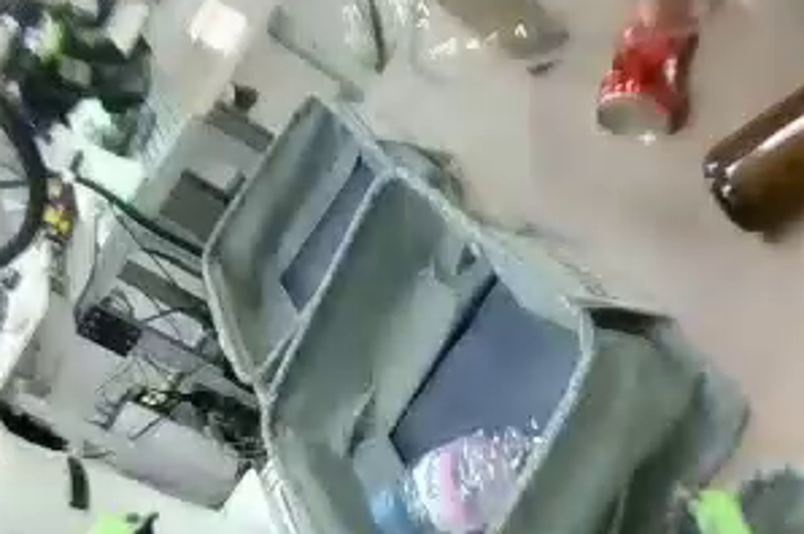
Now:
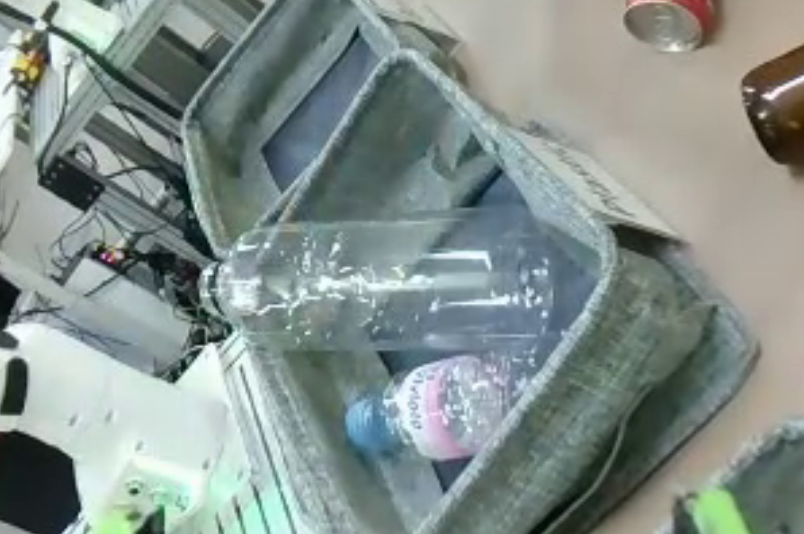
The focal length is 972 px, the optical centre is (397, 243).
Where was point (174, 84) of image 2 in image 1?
[199, 225]
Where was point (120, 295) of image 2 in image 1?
[165, 436]
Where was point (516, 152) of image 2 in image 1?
[499, 251]
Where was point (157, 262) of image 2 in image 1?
[200, 401]
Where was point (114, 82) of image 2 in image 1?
[142, 228]
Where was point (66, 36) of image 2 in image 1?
[93, 186]
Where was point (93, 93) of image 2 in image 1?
[122, 240]
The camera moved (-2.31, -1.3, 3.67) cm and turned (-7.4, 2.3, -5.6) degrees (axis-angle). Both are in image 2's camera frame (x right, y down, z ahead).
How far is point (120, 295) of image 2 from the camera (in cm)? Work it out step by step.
Match in image 1: (165, 436)
Lens distortion: too large to triangulate
Estimated depth ~ 263.7 cm
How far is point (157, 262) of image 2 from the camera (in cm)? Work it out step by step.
Match in image 1: (200, 401)
Lens distortion: small
Without the rotation = (200, 401) rotated by (7.4, -2.3, 5.6) degrees = (153, 253)
Parallax in y = 253 - 262 = -9 px, too small to triangulate
Estimated depth ~ 269.6 cm
